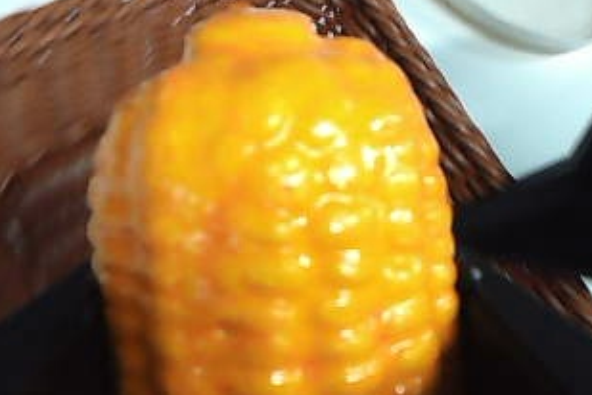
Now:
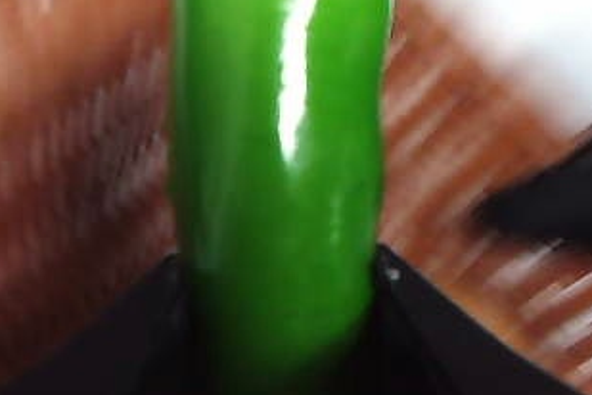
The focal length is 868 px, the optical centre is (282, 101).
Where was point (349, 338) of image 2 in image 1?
moved
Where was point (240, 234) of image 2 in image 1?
moved
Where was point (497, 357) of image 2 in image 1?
on the gripper
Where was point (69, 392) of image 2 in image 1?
on the gripper
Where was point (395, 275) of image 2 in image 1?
on the gripper
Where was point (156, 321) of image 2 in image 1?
on the gripper
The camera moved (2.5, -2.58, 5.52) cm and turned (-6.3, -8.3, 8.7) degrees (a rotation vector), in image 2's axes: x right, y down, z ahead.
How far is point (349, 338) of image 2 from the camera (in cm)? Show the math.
Same point in image 1: it moved, so can't triangulate
Depth by eye ≈ 11.4 cm
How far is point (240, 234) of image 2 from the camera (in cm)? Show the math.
Same point in image 1: it moved, so can't triangulate
Depth by eye ≈ 10.9 cm
